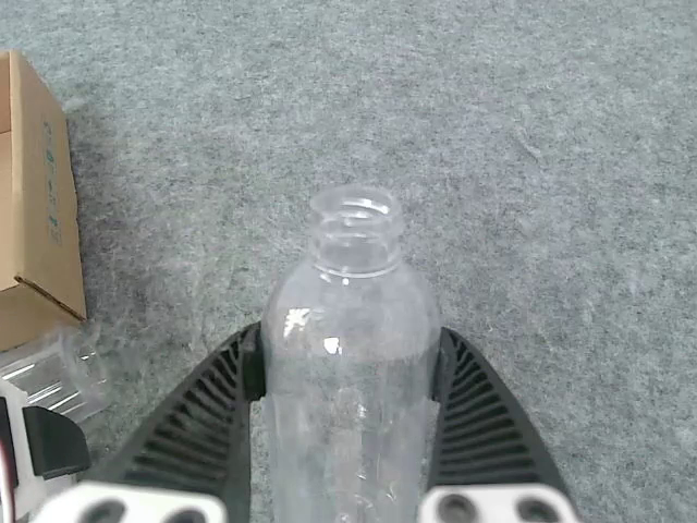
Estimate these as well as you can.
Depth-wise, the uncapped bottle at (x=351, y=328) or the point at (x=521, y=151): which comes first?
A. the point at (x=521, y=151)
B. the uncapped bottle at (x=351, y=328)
B. the uncapped bottle at (x=351, y=328)

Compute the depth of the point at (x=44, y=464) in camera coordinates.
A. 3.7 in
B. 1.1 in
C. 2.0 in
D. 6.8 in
D. 6.8 in

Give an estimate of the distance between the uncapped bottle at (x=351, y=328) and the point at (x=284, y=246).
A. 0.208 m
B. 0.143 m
B. 0.143 m

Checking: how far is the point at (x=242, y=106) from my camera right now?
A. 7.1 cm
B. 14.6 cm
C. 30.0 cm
C. 30.0 cm

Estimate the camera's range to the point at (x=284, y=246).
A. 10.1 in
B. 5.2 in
A. 10.1 in

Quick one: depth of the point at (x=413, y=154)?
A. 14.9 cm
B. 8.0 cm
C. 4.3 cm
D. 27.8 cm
D. 27.8 cm

